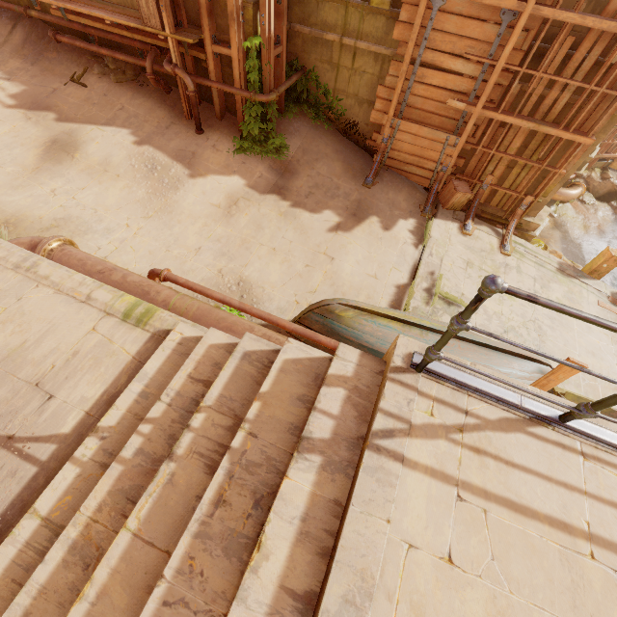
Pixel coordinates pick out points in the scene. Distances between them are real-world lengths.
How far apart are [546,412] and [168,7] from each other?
31.7 ft

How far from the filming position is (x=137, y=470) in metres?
2.65

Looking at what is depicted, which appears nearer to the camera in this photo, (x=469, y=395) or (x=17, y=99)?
(x=469, y=395)

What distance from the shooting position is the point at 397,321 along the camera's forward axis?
5.47 m

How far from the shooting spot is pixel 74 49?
28.3ft

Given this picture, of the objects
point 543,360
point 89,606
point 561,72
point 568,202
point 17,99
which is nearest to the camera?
point 89,606

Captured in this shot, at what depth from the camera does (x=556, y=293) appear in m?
8.59

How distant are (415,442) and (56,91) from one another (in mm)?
11808

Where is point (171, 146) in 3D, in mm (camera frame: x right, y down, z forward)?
(-3597, -4254, 8078)

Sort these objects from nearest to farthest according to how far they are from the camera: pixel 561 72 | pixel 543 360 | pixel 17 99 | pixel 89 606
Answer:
pixel 89 606
pixel 543 360
pixel 561 72
pixel 17 99

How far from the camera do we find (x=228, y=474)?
226 centimetres

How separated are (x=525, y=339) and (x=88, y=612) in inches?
343

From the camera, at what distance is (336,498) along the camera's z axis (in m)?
1.99

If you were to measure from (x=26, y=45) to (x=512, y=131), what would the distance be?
528 inches

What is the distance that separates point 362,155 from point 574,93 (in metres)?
5.03

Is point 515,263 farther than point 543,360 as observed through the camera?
Yes

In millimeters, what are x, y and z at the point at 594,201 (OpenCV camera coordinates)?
(13602, -5115, 14680)

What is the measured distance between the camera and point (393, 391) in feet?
7.41

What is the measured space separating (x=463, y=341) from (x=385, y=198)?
16.4 ft

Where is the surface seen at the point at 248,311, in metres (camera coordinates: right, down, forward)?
(-1.00, 0.06, 5.14)

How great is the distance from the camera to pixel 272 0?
257 inches

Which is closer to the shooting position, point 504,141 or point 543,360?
point 543,360

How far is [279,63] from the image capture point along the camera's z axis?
7.91 m
